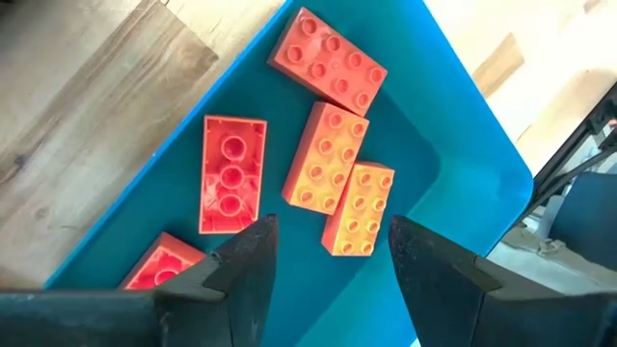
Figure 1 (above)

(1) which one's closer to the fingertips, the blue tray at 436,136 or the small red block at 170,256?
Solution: the small red block
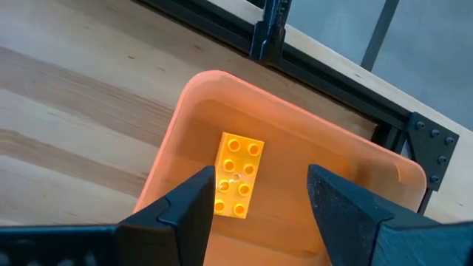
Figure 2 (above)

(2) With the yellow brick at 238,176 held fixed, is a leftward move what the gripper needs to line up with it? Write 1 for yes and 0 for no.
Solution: 1
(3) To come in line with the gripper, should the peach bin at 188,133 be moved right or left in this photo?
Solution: right
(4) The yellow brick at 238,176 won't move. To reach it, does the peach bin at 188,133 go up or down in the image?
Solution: down
